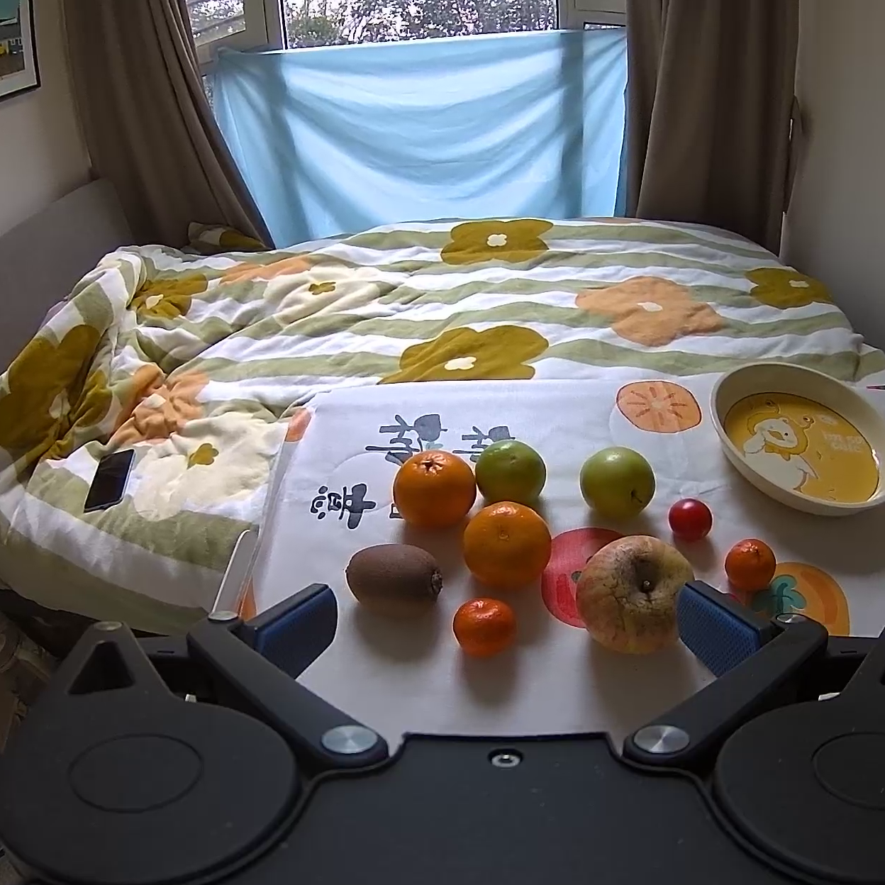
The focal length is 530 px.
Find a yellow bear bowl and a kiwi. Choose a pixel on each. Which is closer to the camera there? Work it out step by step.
Yellow bear bowl: at (796, 432), depth ≈ 44.5 cm
Kiwi: at (394, 579), depth ≈ 32.0 cm
Depths: 32.0 < 44.5
Closer: kiwi
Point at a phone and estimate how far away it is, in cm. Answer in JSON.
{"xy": [107, 489], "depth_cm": 66.9}
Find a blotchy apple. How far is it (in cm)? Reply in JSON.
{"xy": [630, 585], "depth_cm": 28.2}
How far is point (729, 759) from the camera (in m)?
0.055
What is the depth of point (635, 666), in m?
0.305
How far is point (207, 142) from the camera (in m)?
1.202
